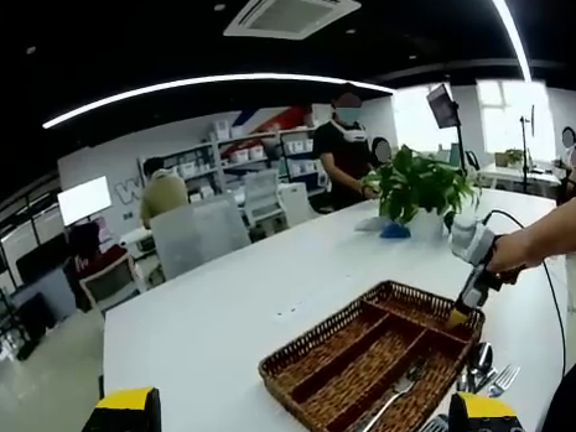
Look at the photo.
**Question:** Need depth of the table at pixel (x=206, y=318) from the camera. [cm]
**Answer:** About 62.0cm

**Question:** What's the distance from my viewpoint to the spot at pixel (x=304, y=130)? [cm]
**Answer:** About 563.5cm

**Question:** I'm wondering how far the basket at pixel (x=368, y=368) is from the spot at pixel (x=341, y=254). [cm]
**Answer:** About 52.7cm

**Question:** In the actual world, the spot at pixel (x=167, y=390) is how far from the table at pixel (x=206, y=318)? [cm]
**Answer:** About 25.3cm

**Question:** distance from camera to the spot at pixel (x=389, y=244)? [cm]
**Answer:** About 86.9cm

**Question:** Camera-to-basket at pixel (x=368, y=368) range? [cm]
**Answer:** About 35.9cm

